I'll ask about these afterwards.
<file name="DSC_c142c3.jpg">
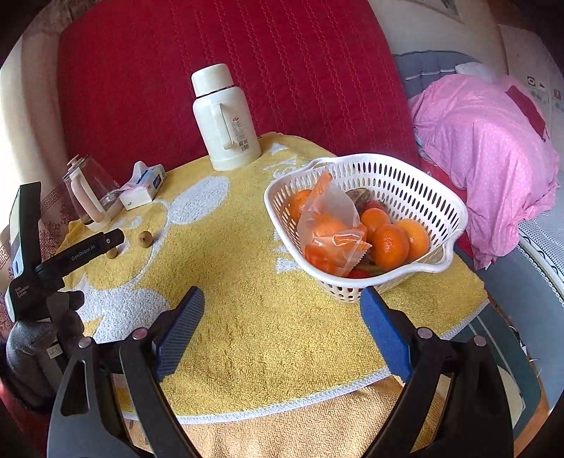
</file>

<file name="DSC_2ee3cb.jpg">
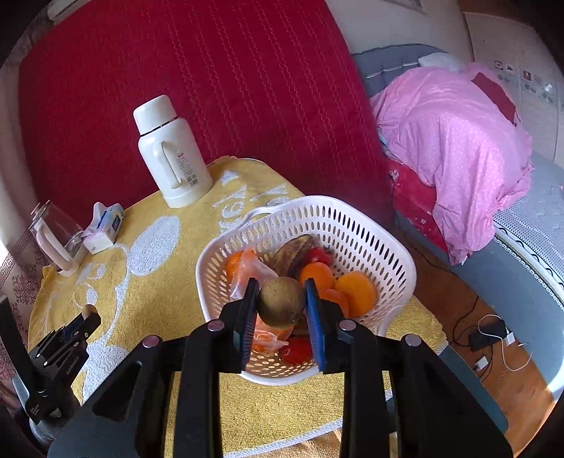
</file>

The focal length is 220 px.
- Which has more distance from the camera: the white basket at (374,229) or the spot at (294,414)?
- the white basket at (374,229)
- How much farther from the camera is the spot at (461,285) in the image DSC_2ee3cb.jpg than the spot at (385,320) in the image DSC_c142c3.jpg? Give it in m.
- 0.670 meters
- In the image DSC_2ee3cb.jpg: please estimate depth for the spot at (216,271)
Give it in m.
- approx. 0.206 meters
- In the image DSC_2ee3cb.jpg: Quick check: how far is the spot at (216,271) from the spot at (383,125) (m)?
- approx. 1.203 meters
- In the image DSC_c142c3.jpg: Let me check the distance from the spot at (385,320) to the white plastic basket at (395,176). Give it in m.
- approx. 0.198 meters
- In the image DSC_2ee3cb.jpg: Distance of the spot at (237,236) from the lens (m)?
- approx. 0.227 meters
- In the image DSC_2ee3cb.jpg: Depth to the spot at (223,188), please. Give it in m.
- approx. 0.451 meters
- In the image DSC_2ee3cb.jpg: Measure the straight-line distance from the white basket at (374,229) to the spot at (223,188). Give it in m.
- approx. 0.348 meters
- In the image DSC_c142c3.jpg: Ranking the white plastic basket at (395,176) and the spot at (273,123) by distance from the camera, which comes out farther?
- the spot at (273,123)
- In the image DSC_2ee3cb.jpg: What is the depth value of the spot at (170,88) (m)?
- approx. 0.649 meters
